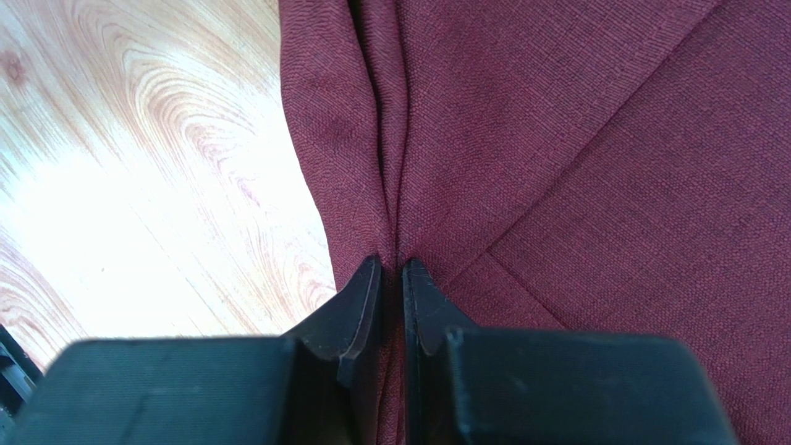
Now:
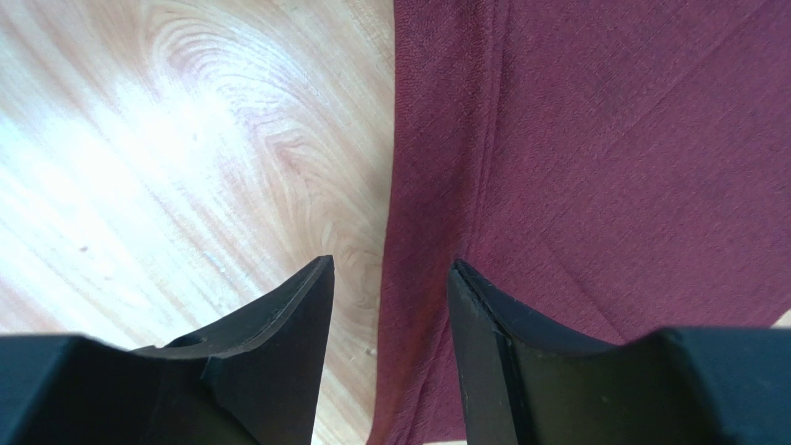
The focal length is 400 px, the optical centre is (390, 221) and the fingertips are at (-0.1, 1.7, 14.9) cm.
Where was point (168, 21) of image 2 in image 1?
[145, 73]
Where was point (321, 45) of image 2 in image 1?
[268, 77]
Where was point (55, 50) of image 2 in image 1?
[73, 106]
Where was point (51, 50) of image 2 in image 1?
[70, 107]
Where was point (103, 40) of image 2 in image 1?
[102, 95]
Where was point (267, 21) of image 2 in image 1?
[221, 61]
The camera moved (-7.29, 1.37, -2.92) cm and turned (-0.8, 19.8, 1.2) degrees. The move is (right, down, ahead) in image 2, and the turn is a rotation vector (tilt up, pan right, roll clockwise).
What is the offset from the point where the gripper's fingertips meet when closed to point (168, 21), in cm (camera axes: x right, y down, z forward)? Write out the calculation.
Match in image 1: (145, 73)
Lens distortion: small
Corrected for the turn = (145, 73) rotated by (0.8, -19.8, -1.2) degrees = (-117, 20)
Disparity in x = -117 − 168 = -285 px
Pixels from centre = -117 − 390 = -507 px
Depth = (focal length × move right − pixels from centre × move ahead) ÷ disparity = (400 × (-7.29) − (-507) × (-2.92)) ÷ (-285) = (-2916 − 1480.44) ÷ (-285) = -4396.44 ÷ (-285) = 15.4 cm
Right of the camera ≈ -8.7 cm
Down from the camera ≈ -7.8 cm
From the fingertips = (right, down, depth) − fingertips = (-8.7, -7.8, 15.4) − (-0.1, 1.7, 14.9) = (-8.6, -9.5, 0.5) cm
Is that point where the fingertips would close? no
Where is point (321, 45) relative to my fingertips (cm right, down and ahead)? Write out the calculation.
Match in image 1: (268, 77)
Lens distortion: small
Corrected for the turn = (268, 77) rotated by (0.8, -19.8, -1.2) degrees = (86, 46)
Disparity in x = 86 − 321 = -235 px
Pixels from centre = 86 − 390 = -304 px
Depth = (focal length × move right − pixels from centre × move ahead) ÷ disparity = (400 × (-7.29) − (-304) × (-2.92)) ÷ (-235) = (-2916 − 887.68) ÷ (-235) = -3803.68 ÷ (-235) = 16.2 cm
Right of the camera = (x − centre x) × depth ÷ focal length = (321 − 390) × 16.2 ÷ 400 = -2.8 cm
Down from the camera = (y − centre y) × depth ÷ focal length = (45 − 221) × 16.2 ÷ 400 = -7.1 cm
From the fingertips = (right, down, depth) − fingertips = (-2.8, -7.1, 16.2) − (-0.1, 1.7, 14.9) = (-2.7, -8.8, 1.3) cm
Is that point where the fingertips would close? no
